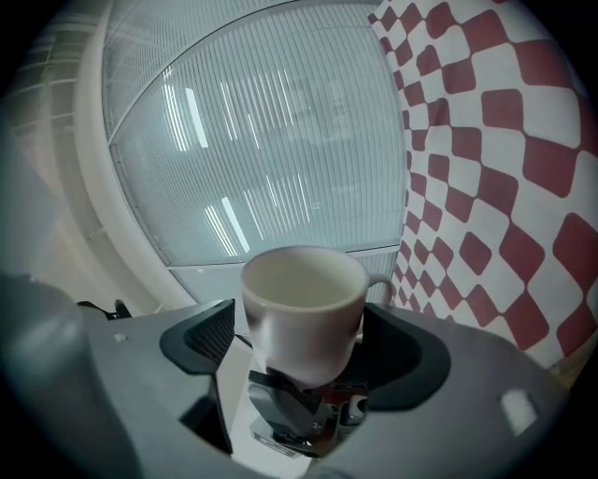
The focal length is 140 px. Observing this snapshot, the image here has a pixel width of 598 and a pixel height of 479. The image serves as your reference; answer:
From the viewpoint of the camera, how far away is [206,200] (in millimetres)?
602

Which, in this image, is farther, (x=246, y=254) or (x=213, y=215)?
(x=246, y=254)

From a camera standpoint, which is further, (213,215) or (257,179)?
(213,215)

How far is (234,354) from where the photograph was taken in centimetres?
210.0

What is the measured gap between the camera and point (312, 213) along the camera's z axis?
1.893 ft

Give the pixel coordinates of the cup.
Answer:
(304, 308)

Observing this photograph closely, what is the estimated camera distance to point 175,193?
0.60 m

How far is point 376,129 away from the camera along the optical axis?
1.229 ft

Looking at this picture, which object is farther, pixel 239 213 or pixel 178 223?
pixel 178 223

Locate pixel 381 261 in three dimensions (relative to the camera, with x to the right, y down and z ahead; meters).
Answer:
(0.413, 0.125, 0.633)

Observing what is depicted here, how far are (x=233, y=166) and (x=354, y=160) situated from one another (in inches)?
18.23

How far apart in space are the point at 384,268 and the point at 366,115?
2.201ft

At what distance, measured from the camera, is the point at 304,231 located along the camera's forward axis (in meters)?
0.62

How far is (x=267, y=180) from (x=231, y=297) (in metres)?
0.92

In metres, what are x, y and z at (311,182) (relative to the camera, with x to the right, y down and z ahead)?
(0.052, -0.200, 0.512)

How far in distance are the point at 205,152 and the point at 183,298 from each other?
4.874 ft

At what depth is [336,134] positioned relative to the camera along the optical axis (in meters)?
0.41

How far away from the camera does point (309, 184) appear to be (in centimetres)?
51.6
